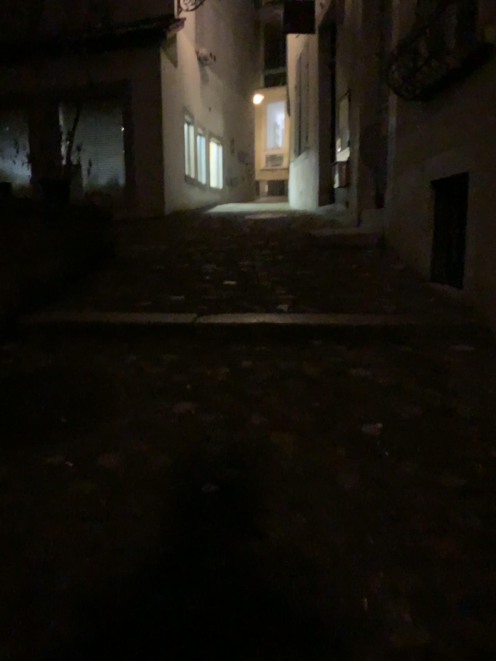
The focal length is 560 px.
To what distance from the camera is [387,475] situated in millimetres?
2012

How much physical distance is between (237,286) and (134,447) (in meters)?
2.03

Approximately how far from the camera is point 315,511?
1.85 m

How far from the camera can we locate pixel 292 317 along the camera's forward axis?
3.38 meters

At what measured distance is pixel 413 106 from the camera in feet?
14.5

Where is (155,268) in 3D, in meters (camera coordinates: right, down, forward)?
(-0.75, -0.45, 4.53)

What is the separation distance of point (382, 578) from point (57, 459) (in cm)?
122

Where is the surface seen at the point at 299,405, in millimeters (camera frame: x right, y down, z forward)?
(235, 366, 2471)

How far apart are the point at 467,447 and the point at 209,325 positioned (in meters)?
1.62

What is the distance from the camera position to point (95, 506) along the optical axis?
1844 millimetres

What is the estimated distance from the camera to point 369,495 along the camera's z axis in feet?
6.27

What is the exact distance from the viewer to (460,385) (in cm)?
262

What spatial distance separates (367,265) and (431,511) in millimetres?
2997

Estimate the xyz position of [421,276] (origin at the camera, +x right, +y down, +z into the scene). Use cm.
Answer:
(134, -36, 428)

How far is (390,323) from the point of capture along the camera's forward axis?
3262 mm

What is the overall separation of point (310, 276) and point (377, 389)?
1.83 m

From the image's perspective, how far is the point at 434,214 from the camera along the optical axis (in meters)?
4.14
